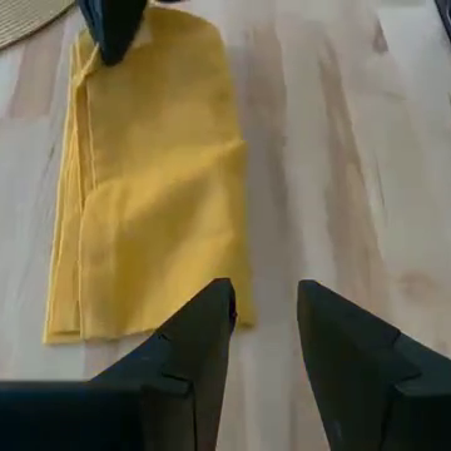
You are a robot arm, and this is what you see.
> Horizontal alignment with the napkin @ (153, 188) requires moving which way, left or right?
left
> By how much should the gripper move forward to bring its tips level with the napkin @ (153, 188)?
15.7 centimetres
